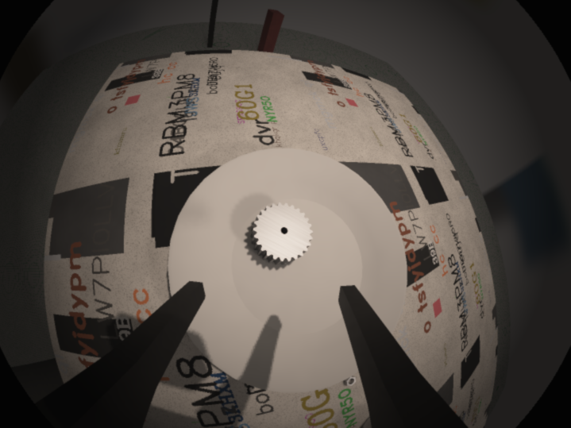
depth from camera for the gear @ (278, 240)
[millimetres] about 145 millimetres
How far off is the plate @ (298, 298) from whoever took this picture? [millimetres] about 151 millimetres
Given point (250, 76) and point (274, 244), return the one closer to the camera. point (274, 244)
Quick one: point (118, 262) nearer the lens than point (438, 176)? yes
